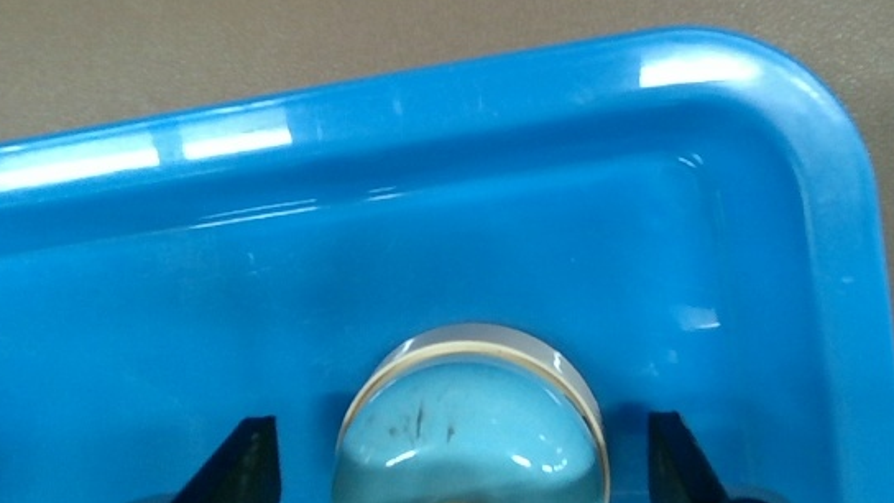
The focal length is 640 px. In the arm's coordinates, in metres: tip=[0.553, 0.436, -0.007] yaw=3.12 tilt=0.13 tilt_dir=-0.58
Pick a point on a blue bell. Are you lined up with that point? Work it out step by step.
Blue bell: at (474, 466)
Spot straight below the gripper: (462, 426)
Gap right in the picture ≈ 0.010 m
Gap up in the picture ≈ 0.009 m (as if seen from straight overhead; perspective puts the point's pixel below the landing spot)
Picture right, in the arm's axes = (cos(yaw), sin(yaw)) = (cos(3.12), sin(3.12)) = (-1.000, 0.022)
Picture up, in the arm's axes = (-sin(yaw), cos(yaw)) = (-0.022, -1.000)
Move = gap right × picture right + gap up × picture up = 0.010 × (-1.000, 0.022) + 0.009 × (-0.022, -1.000) = (-0.010, -0.009) m
Target = tip + move = (0.553, 0.436) + (-0.010, -0.009) = (0.543, 0.427) m
Length of the move = √((-0.010)² + (-0.009)²) = 0.013 m
Lined up (within 0.02 m)? 0.013 < 0.02, so yes
